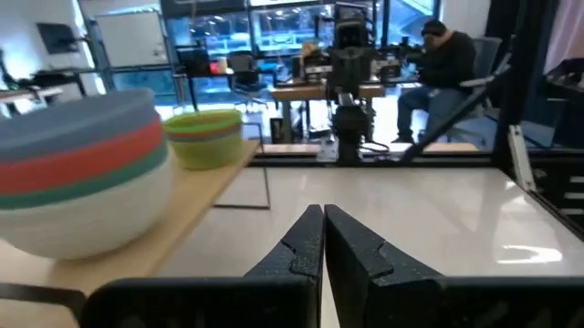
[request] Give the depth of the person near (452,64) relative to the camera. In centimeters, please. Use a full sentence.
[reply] The distance between the lens and the person near (452,64) is 300.2 centimeters.
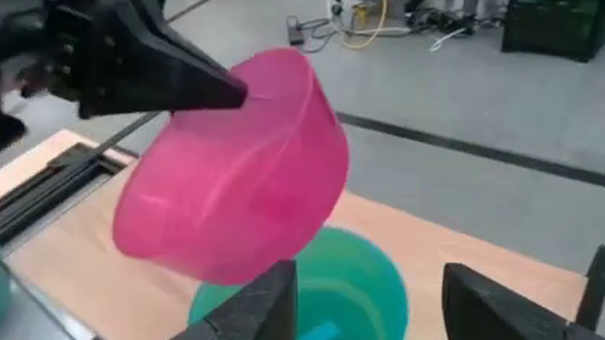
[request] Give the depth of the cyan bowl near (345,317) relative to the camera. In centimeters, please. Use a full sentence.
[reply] The distance between the lens and the cyan bowl near (345,317) is 28.2 centimeters.
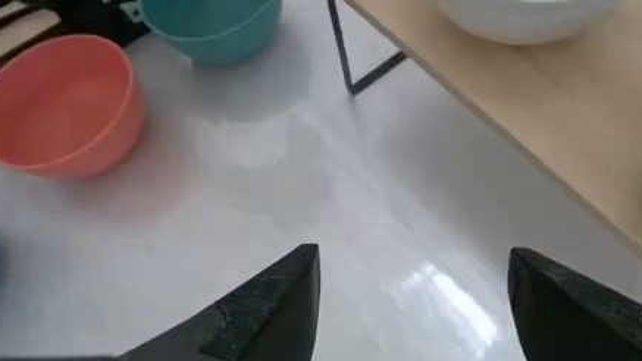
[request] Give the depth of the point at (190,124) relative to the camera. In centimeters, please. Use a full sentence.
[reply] The distance between the lens and the point at (190,124) is 53.9 centimeters.
